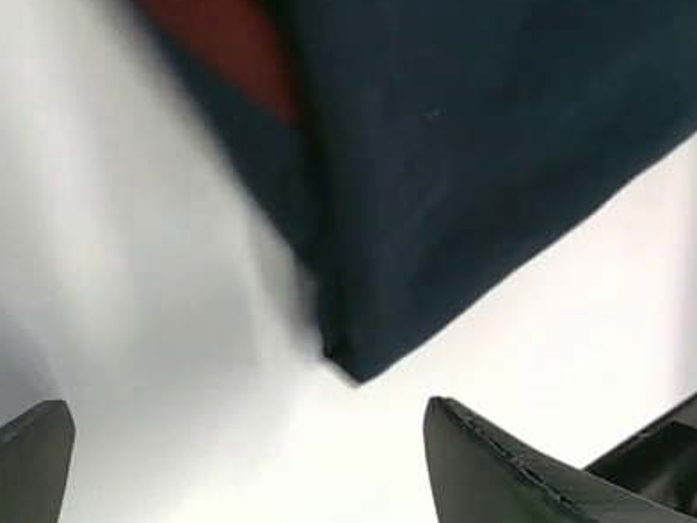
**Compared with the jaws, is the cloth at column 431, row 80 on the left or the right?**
Right.

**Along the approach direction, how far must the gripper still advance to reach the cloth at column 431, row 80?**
7.5 centimeters.

